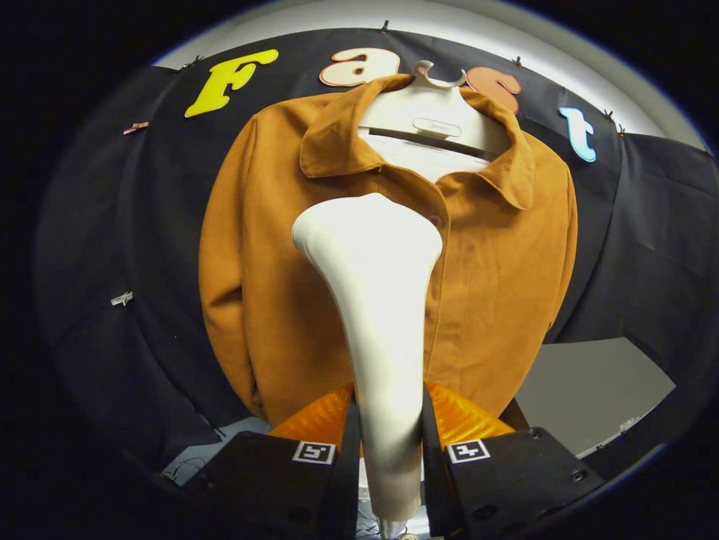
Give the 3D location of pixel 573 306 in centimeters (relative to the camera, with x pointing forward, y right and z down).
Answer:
(74.2, 90.5, 17.1)

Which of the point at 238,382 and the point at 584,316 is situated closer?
the point at 238,382

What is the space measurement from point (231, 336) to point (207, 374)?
84.4 cm

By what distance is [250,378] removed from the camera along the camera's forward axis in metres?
0.27

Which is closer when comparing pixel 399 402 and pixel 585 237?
pixel 399 402

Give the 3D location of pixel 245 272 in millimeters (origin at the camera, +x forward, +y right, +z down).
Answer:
(213, -108, 2)

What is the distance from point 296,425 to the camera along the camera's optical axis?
0.277 ft

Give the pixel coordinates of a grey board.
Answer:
[596,390]

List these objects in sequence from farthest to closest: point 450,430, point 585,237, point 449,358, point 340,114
1. point 585,237
2. point 449,358
3. point 340,114
4. point 450,430

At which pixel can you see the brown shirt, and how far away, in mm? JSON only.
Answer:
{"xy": [281, 300], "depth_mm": 218}

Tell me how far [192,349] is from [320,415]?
3.098ft

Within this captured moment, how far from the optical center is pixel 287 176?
194 millimetres

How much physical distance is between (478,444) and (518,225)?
0.756 ft

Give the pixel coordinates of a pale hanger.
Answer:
(431, 112)

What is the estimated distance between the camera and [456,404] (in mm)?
96

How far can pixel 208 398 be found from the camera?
2.707ft

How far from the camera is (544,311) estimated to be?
0.23 meters

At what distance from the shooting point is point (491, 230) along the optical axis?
0.674 ft

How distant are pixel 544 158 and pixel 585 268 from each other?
2.785 feet

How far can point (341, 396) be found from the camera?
4.45 inches
